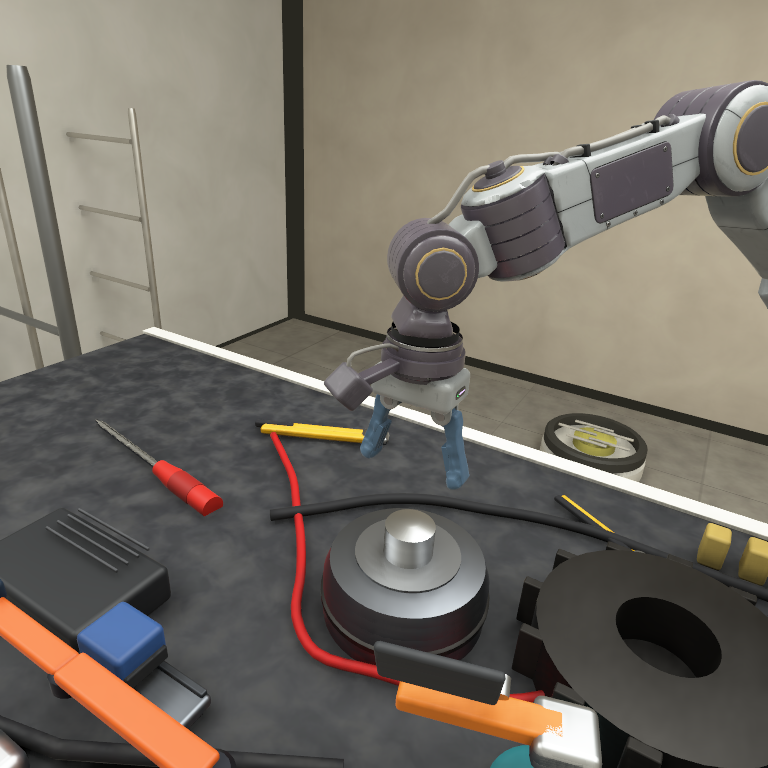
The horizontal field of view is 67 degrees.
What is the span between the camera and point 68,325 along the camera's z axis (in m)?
1.991

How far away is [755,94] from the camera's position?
0.449 metres

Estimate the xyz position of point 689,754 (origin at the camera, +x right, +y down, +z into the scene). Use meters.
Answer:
(0.255, 0.309, 0.485)

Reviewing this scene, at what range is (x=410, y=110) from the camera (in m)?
3.261

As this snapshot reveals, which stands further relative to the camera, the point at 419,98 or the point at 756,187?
the point at 419,98

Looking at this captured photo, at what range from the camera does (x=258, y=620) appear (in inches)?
26.02

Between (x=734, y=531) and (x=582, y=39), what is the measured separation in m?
2.647

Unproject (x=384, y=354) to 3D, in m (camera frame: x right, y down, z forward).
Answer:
(0.000, -0.024, 0.472)

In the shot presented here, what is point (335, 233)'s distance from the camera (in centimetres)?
380.7

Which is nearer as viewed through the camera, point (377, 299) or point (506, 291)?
point (506, 291)

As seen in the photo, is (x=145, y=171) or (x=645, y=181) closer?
(x=645, y=181)

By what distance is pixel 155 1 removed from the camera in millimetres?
2645

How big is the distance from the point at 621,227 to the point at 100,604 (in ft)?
9.607

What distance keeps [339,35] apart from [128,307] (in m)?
1.948

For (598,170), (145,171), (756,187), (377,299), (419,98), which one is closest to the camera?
(598,170)

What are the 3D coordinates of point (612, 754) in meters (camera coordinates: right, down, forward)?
(0.203, 0.330, 0.517)

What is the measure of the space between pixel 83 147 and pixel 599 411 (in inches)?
108.44

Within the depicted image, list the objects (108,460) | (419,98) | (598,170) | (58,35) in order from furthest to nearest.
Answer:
(419,98) → (58,35) → (108,460) → (598,170)

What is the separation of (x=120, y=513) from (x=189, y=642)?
0.263 m

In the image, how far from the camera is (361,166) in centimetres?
354.0

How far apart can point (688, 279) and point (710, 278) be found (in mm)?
94

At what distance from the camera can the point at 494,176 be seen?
42.6cm

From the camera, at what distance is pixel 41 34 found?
2277 mm
